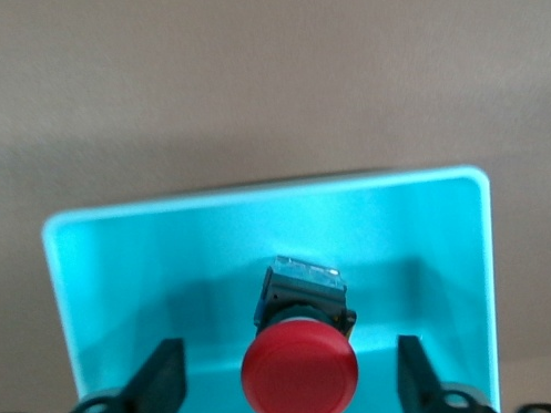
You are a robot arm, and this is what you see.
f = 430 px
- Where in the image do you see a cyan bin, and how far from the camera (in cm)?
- column 129, row 265, 17.7 centimetres
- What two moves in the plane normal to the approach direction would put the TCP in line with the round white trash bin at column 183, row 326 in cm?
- not found
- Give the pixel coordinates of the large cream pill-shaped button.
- large cream pill-shaped button not visible
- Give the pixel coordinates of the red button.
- column 299, row 377
